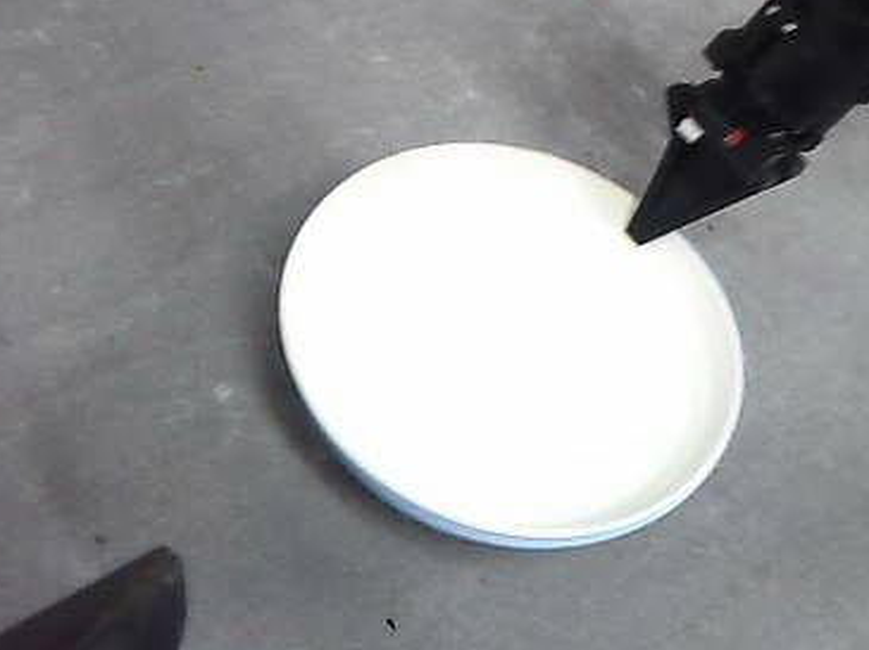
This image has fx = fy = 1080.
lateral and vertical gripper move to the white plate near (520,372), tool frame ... Left by 0.034 m / down by 0.134 m
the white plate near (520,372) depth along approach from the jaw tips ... 0.363 m
